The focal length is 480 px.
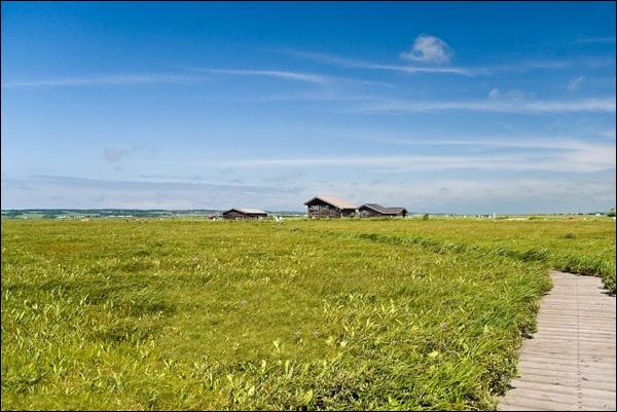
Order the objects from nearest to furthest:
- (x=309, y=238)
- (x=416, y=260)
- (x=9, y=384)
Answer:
(x=9, y=384) → (x=416, y=260) → (x=309, y=238)

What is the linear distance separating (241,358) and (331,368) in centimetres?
185

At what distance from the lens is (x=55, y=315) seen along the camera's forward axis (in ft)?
37.2

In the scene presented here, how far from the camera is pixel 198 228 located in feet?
141

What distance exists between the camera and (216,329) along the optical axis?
10984mm

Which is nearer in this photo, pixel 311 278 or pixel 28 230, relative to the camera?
pixel 311 278

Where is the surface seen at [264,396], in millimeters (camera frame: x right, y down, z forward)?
(-738, 3213, 8031)

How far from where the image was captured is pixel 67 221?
4803cm

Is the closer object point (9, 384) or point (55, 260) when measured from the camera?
point (9, 384)

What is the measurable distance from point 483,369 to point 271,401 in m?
4.25

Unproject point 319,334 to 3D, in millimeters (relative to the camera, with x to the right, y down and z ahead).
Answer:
(251, 2984, 11039)

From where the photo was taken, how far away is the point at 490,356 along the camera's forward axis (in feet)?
32.7

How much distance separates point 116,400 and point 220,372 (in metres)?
2.09

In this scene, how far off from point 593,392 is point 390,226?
4582 cm

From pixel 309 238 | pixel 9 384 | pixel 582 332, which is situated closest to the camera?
pixel 9 384

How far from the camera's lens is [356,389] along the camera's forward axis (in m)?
8.46

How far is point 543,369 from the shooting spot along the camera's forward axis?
9.38m

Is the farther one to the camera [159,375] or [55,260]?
[55,260]

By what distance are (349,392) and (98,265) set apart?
444 inches

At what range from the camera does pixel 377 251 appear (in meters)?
25.6

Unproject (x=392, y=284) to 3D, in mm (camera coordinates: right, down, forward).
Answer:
(2820, 2629, 16000)

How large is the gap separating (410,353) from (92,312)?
304 inches

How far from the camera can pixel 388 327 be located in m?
11.7
